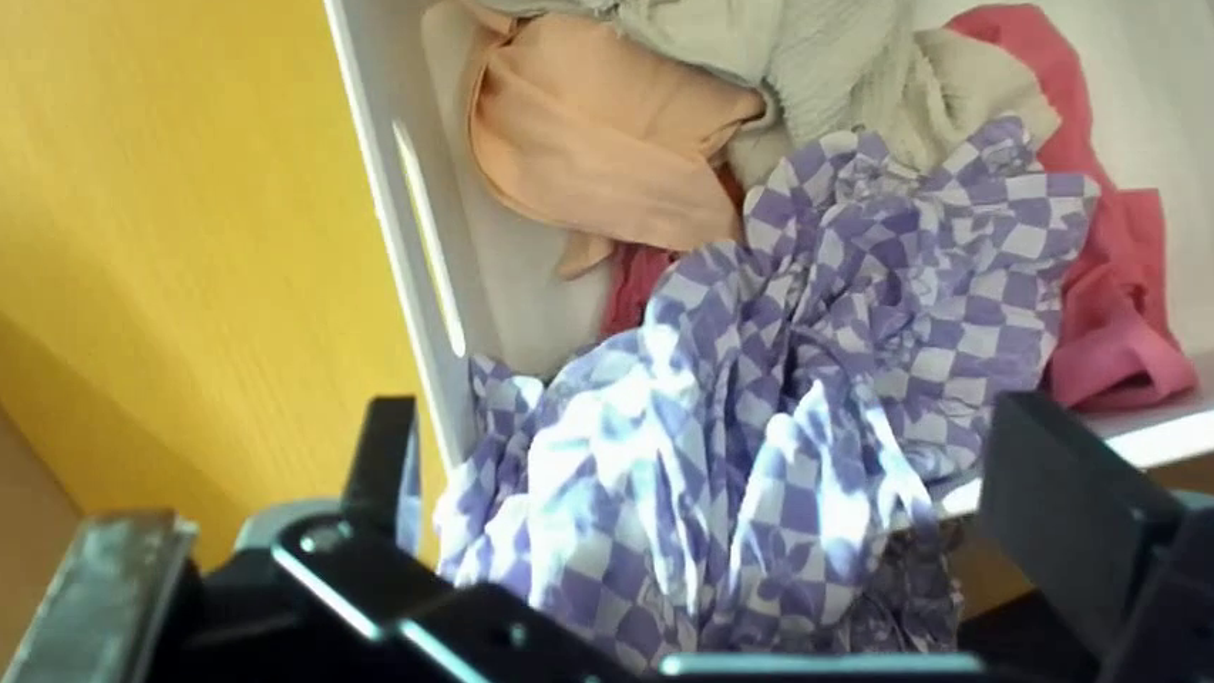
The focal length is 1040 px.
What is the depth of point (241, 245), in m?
0.55
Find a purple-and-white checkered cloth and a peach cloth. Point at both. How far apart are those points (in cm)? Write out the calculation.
Purple-and-white checkered cloth: pixel (688, 480), depth ≈ 32.4 cm
Peach cloth: pixel (607, 120), depth ≈ 44.8 cm
Difference in the image plane ≈ 13.7 cm
Depth difference = 44.8 - 32.4 = 12.4 cm
Total distance = √(difference in the image plane² + depth difference²) = √(13.7² + 12.4²) = 18.5 cm
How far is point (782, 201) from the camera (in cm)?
43.2
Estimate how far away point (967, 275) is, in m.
0.41
